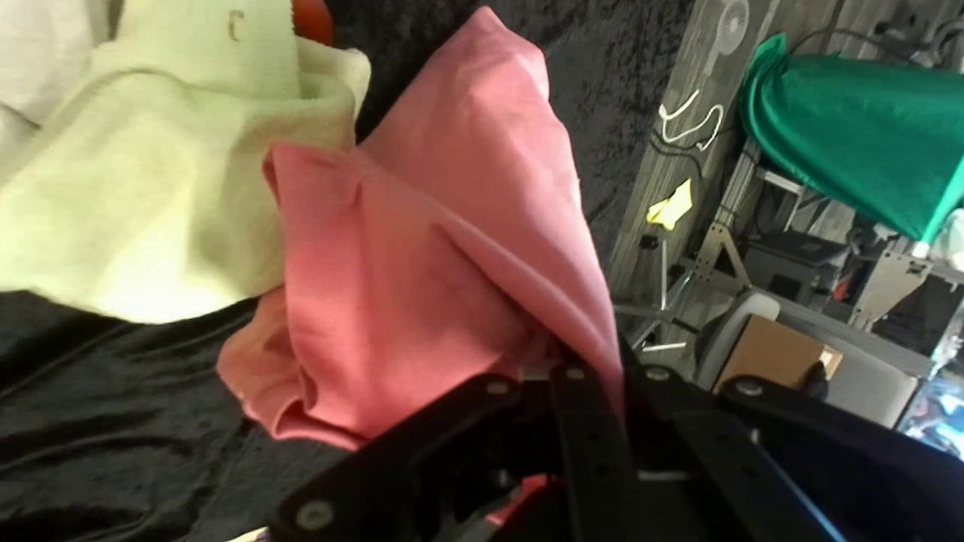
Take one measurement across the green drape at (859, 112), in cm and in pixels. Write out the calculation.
Actual size ≈ 62.6 cm
Opposite edges: (840, 201), (871, 61)
Size in the image = √((871 − 840)² + (201 − 61)²) = 143 px
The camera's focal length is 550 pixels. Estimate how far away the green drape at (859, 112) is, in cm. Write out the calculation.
Distance from the camera = focal length × actual size / size in the image = 550 × 62.6 / 143 = 240.8 cm
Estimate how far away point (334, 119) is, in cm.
26.9
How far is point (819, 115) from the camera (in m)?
2.478
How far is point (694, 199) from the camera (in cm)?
280.6
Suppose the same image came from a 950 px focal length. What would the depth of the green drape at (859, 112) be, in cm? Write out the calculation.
Distance from the camera = focal length × actual size / size in the image = 950 × 62.6 / 143 = 415.9 cm
